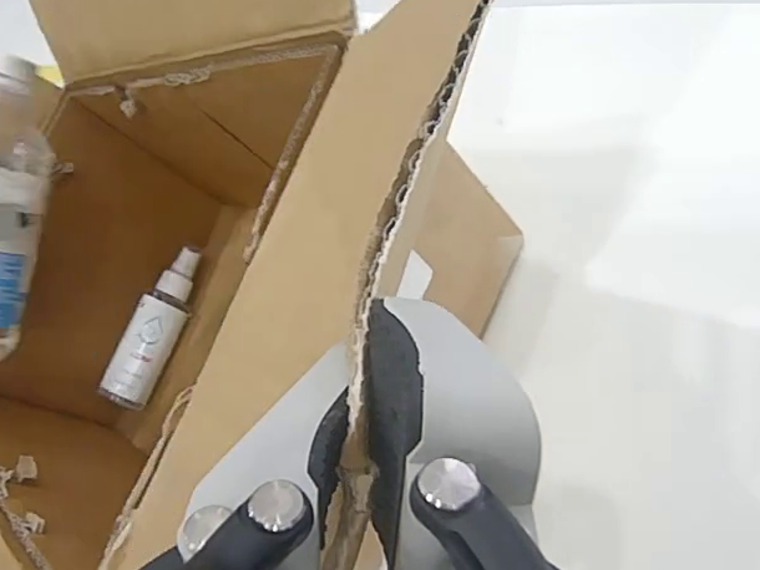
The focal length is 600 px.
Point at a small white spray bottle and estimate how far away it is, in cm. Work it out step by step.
Pixel: (150, 331)
Opposite edges: (117, 404), (194, 250)
Apparent span = √((194 − 117)² + (404 − 250)²) = 172 px
Actual span ≈ 12.8 cm
Depth = focal length × actual span ÷ apparent span = 600 × 12.8 ÷ 172 = 44.7 cm
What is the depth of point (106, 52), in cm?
34.0
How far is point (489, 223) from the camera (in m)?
0.294
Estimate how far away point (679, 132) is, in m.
0.294
